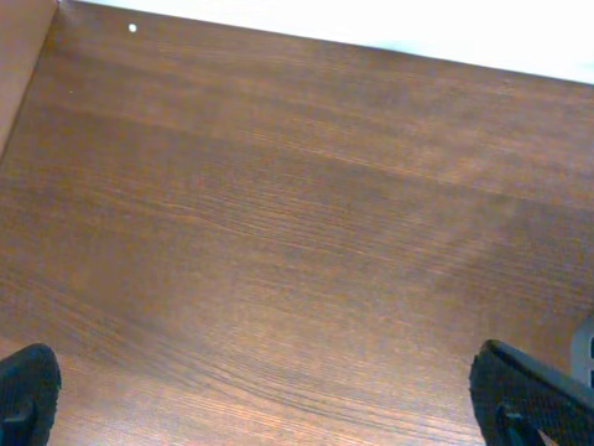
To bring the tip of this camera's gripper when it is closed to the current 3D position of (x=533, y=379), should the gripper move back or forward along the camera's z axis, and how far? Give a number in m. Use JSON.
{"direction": "back", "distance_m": 0.018}

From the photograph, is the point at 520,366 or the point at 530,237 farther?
the point at 530,237

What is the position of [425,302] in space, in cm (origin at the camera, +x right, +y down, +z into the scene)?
(13.4, 8.4, 42.9)

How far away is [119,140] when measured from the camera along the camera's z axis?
0.47 meters

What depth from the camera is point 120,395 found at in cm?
41.5

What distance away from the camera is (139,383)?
0.42 metres

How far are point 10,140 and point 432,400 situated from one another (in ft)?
1.87

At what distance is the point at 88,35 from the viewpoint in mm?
505

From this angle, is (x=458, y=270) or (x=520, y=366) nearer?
(x=520, y=366)

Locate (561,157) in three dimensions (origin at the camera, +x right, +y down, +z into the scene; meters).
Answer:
(0.294, -0.072, 0.458)

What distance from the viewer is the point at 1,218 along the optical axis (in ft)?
1.50

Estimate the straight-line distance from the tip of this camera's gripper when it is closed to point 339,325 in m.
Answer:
0.34

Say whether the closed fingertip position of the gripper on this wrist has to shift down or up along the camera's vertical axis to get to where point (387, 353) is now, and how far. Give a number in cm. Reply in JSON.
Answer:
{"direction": "down", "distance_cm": 10.1}

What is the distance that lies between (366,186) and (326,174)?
0.05 metres

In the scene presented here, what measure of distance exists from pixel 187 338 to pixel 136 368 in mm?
63

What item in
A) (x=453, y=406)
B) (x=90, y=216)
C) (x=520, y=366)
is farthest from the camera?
(x=90, y=216)

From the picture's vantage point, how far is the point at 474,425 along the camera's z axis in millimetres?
91

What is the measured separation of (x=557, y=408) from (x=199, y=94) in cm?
48.3

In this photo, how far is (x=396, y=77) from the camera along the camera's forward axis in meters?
0.48

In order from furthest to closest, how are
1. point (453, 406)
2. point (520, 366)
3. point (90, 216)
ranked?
point (90, 216), point (453, 406), point (520, 366)

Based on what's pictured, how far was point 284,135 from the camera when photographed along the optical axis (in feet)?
1.54

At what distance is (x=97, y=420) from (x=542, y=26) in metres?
0.61

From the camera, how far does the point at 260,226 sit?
0.45m

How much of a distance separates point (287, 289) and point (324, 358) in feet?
0.27

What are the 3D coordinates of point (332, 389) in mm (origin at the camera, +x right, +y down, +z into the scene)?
(36, 171, 413)

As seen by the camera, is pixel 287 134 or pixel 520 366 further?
pixel 287 134

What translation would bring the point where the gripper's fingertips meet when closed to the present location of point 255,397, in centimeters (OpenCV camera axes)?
(-3.8, 14.6, 31.8)
